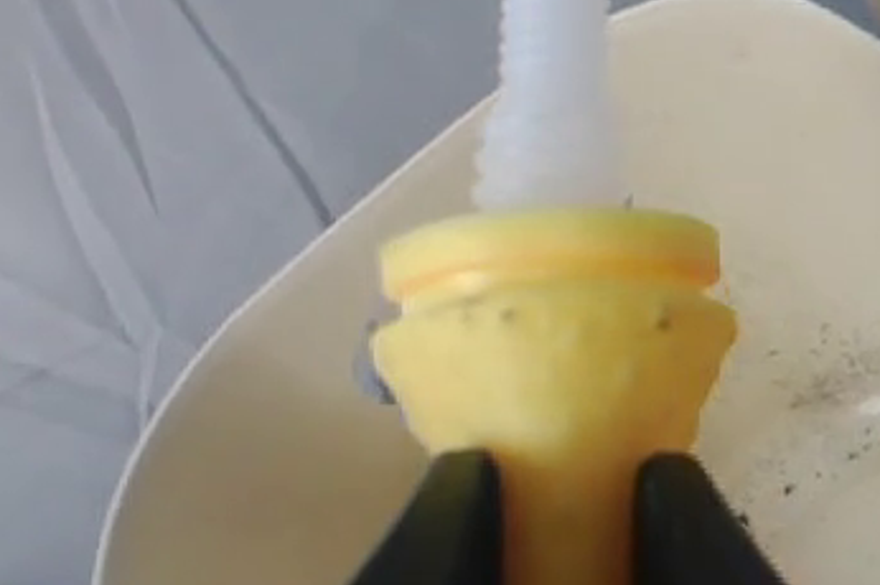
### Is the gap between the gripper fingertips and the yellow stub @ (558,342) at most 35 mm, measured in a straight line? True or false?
true

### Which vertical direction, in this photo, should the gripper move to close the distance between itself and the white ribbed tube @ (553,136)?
up

